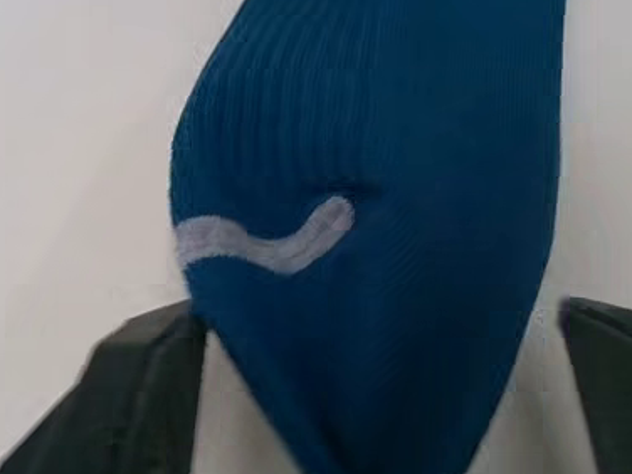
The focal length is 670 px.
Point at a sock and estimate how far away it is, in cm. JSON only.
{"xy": [367, 155], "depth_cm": 11.0}
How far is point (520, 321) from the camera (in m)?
0.104
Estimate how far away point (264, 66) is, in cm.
11.7
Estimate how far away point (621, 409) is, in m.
0.080
